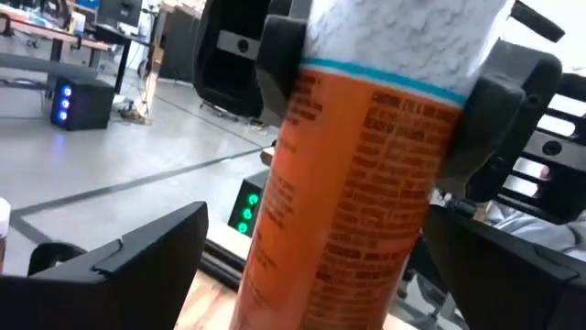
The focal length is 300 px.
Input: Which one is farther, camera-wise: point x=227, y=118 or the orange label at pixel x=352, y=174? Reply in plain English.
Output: When point x=227, y=118 and the orange label at pixel x=352, y=174 are compared by camera distance, the farther is point x=227, y=118.
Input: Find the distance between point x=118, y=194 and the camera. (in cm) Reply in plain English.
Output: The camera is separated from point x=118, y=194 by 214.9cm.
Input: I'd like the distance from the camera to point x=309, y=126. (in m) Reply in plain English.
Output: From where the picture was taken, point x=309, y=126 is about 0.069m away.
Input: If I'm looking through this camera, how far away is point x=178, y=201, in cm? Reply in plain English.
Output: The estimated depth of point x=178, y=201 from the camera is 237.0cm.
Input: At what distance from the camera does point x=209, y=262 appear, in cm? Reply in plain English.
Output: Looking through the camera, point x=209, y=262 is about 59.3cm away.
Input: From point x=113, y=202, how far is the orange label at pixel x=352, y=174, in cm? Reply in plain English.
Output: The actual distance between point x=113, y=202 and the orange label at pixel x=352, y=174 is close to 236.6cm.
